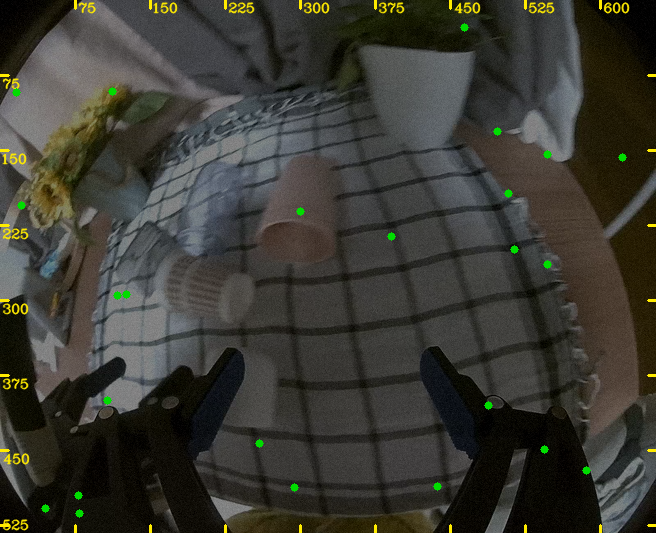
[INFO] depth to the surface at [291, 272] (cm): 26.9
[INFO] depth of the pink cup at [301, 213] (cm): 21.3
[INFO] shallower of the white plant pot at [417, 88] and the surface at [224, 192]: white plant pot at [417, 88]
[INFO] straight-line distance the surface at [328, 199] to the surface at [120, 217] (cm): 44.8
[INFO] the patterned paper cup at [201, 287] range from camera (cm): 22.0
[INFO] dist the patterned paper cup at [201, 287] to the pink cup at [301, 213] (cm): 11.8
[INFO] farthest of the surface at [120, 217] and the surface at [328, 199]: surface at [120, 217]
